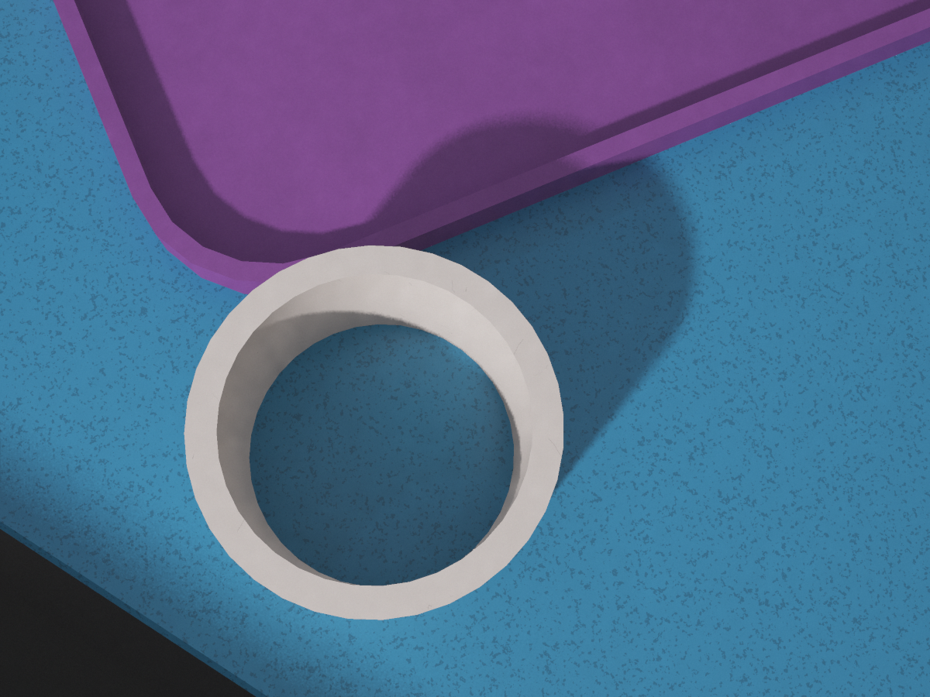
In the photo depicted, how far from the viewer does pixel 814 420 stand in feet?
0.967

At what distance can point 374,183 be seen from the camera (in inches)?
11.91

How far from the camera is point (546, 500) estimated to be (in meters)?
0.237

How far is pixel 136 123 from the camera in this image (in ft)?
0.996

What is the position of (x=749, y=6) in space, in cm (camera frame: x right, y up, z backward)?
(9.3, 11.1, -32.3)

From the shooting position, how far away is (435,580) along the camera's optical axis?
23.2 cm

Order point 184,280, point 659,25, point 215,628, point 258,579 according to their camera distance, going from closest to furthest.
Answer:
point 258,579 → point 215,628 → point 184,280 → point 659,25

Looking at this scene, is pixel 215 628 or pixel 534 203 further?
pixel 534 203

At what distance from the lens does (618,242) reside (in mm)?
305

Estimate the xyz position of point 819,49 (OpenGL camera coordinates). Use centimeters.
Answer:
(11.4, 9.6, -32.1)

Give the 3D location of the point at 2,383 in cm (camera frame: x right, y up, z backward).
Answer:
(-13.3, -1.0, -28.6)

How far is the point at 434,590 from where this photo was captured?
0.758 ft

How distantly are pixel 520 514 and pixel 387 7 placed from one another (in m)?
0.173

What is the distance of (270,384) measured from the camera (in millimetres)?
288

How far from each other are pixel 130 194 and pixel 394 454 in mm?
113

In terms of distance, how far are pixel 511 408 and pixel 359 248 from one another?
65mm

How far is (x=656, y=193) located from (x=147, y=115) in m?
0.159

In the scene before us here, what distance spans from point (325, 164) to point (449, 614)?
13.8cm

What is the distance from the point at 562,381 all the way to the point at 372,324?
0.059 meters

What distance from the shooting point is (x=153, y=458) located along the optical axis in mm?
283

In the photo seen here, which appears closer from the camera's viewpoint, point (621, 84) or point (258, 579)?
point (258, 579)

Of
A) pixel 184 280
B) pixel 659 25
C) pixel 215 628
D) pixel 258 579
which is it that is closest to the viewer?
pixel 258 579

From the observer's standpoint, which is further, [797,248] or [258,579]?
[797,248]
